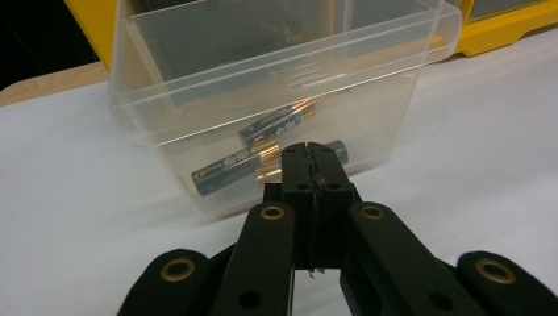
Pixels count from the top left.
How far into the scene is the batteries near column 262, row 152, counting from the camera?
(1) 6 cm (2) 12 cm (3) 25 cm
(2) 12 cm
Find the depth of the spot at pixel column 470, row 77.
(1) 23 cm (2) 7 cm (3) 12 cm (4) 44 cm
(1) 23 cm
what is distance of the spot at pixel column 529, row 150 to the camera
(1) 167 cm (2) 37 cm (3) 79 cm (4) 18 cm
(4) 18 cm
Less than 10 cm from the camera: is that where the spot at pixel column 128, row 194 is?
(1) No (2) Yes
(1) No
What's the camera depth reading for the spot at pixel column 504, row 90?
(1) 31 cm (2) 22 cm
(2) 22 cm
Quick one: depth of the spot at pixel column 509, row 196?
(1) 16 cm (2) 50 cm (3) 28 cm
(1) 16 cm
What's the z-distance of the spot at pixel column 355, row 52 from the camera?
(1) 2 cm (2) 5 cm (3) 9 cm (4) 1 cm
(3) 9 cm
